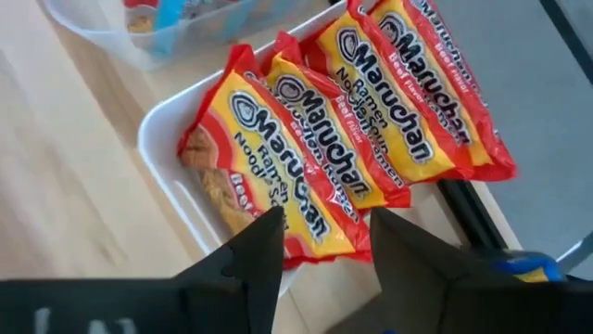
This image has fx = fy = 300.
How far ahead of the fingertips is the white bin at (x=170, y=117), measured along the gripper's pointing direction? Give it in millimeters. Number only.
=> 91
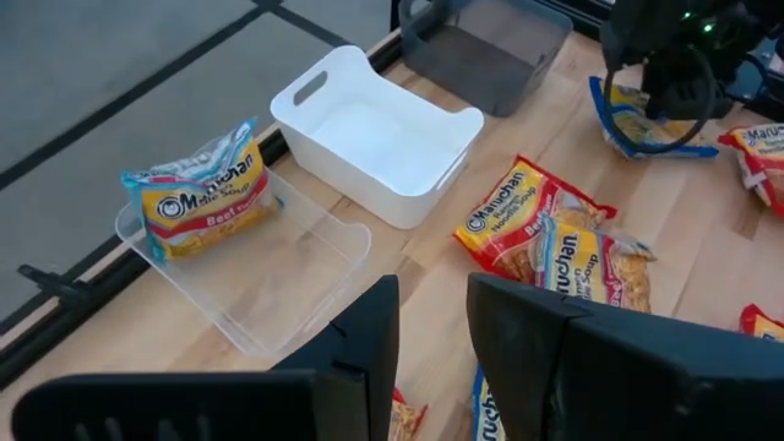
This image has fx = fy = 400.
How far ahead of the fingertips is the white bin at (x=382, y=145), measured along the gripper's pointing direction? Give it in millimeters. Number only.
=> 389
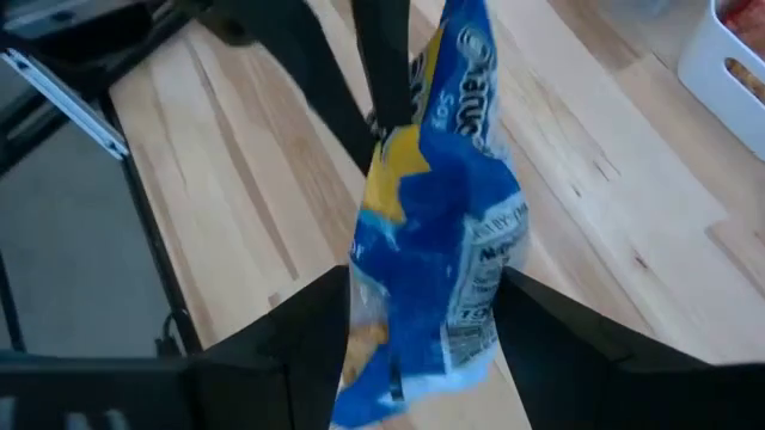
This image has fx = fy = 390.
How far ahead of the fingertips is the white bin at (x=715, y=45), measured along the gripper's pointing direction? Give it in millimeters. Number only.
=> 200
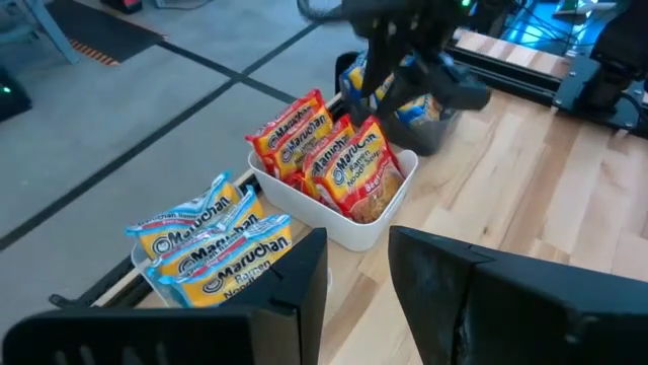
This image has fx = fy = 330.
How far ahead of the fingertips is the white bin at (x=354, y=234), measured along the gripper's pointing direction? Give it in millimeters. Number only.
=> 255
